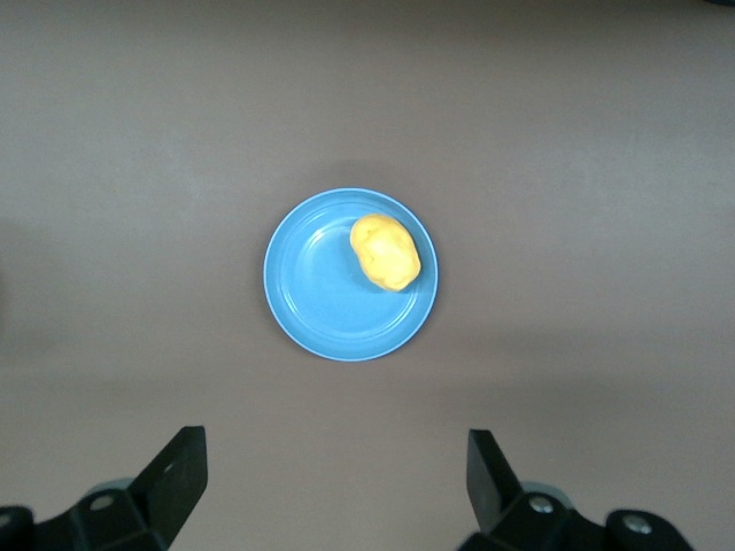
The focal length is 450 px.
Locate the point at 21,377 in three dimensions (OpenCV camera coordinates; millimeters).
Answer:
(-420, 120, 529)

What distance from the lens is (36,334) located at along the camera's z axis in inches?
20.70

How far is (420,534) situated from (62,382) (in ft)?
1.56

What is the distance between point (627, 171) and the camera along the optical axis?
52.1 cm

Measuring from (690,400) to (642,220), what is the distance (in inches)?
9.00

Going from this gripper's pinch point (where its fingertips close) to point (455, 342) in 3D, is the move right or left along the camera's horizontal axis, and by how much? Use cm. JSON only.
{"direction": "right", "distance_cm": 11.2}

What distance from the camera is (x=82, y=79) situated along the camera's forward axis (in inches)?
19.91

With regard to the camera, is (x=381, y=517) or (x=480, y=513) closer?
(x=480, y=513)

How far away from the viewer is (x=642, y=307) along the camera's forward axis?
0.53 m

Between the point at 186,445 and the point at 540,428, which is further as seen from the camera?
the point at 540,428

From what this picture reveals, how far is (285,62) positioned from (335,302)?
0.28 meters

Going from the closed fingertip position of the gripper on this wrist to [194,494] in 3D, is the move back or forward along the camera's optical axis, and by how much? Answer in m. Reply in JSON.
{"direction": "back", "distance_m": 0.023}

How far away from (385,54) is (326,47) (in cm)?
6.8

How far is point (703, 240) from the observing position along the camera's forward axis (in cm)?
52.7

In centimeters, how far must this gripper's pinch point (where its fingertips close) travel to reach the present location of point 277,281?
36.3

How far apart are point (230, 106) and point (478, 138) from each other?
29.0 centimetres

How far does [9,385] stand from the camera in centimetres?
53.0

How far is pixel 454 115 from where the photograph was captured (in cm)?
51.5

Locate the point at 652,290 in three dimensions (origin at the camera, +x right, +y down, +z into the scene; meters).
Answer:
(0.340, 0.016, 0.530)

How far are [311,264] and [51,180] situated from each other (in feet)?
1.05

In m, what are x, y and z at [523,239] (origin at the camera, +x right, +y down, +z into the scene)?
(0.181, -0.045, 0.525)

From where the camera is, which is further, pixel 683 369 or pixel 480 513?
pixel 683 369

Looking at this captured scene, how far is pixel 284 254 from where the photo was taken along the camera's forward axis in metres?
0.51

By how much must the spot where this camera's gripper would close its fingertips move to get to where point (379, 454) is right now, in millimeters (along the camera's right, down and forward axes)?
(22, 156, 376)

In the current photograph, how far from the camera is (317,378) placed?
0.53 m
